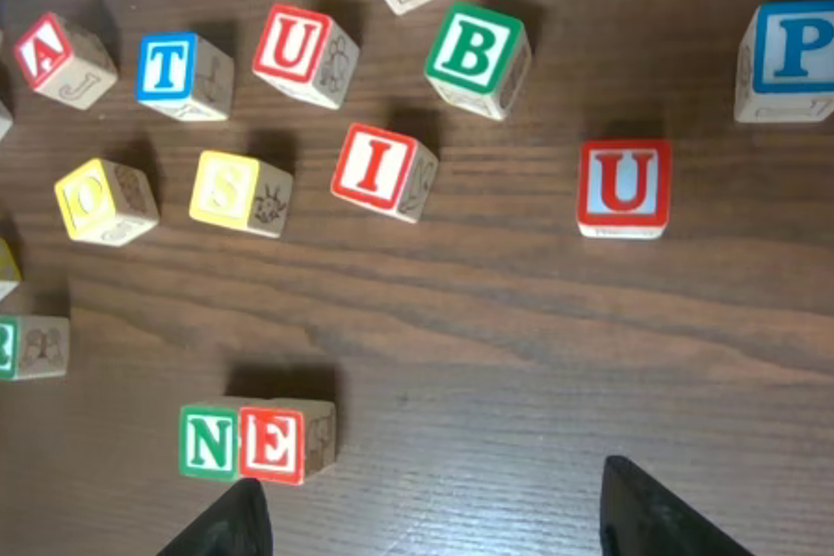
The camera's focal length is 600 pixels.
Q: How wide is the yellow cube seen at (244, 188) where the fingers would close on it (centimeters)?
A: about 4.0 centimeters
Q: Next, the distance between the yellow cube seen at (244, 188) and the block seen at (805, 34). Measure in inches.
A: about 8.3 inches
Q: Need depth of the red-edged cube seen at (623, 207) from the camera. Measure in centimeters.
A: about 20.7 centimeters
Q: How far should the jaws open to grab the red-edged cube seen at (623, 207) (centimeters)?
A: about 2.9 centimeters
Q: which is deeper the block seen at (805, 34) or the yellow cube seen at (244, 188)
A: the yellow cube
